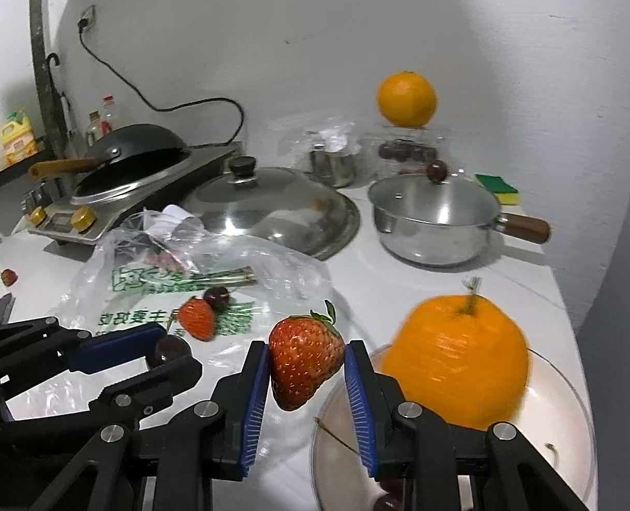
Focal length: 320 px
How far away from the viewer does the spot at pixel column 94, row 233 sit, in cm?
That's 36.5 cm.
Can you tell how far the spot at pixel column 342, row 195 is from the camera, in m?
It's about 0.519 m away.
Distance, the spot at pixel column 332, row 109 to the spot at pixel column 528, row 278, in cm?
roughly 49.1 cm
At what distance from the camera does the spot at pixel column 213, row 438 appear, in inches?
2.7 in or so.
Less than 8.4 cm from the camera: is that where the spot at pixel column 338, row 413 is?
Nope.
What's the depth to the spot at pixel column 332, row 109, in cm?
I'd say 60.9 cm.
